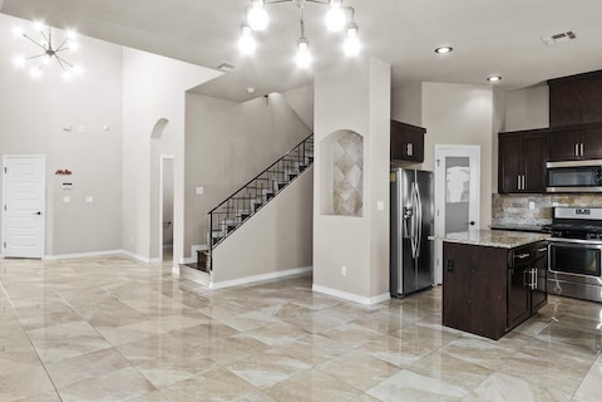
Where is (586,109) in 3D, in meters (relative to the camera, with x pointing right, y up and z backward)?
(4.05, 1.29, -5.43)

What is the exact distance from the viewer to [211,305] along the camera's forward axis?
513 cm

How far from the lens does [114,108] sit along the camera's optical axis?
931 centimetres

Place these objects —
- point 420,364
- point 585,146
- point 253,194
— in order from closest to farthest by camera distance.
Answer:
point 420,364 < point 585,146 < point 253,194

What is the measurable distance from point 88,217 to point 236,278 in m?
4.67

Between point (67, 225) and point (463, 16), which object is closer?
point (463, 16)

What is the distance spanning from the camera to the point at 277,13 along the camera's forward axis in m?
3.64

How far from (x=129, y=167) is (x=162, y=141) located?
1.32 metres

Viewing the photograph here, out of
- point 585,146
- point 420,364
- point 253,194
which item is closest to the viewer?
point 420,364

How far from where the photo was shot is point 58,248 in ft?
28.5

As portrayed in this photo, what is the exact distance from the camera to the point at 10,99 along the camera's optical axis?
27.8 feet

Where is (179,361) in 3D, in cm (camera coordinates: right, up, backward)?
(-100, -133, -342)

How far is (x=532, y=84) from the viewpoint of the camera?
19.5 feet

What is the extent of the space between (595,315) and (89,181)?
371 inches

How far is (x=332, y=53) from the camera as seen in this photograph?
4762 mm

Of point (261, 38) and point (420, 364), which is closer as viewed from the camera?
point (420, 364)

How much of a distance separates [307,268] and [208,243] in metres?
1.79

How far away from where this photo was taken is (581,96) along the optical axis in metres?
5.48

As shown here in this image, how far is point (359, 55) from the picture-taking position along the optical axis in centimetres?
482

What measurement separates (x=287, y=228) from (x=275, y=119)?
265 centimetres

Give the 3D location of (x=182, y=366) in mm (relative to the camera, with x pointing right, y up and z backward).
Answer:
(-955, -1335, -3321)

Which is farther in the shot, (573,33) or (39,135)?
(39,135)

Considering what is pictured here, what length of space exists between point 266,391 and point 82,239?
760 centimetres
